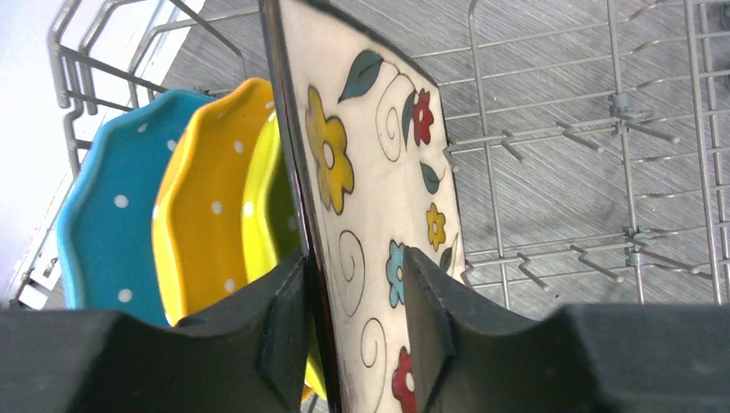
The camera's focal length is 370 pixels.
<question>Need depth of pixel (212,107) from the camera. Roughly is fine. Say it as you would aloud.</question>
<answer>one hundred eighty-two millimetres</answer>
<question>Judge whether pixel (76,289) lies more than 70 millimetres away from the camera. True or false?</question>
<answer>true</answer>
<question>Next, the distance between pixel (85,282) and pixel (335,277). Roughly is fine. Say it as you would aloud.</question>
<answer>one hundred nineteen millimetres</answer>
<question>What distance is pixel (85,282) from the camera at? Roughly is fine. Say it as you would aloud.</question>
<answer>one hundred sixty-five millimetres</answer>
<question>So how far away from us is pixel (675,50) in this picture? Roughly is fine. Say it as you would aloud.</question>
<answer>three hundred sixteen millimetres</answer>
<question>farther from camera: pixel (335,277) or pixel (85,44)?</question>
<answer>pixel (85,44)</answer>
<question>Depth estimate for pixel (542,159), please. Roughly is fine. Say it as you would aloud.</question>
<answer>three hundred thirty-five millimetres</answer>
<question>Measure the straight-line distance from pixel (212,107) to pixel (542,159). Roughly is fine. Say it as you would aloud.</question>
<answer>two hundred eighty-one millimetres</answer>
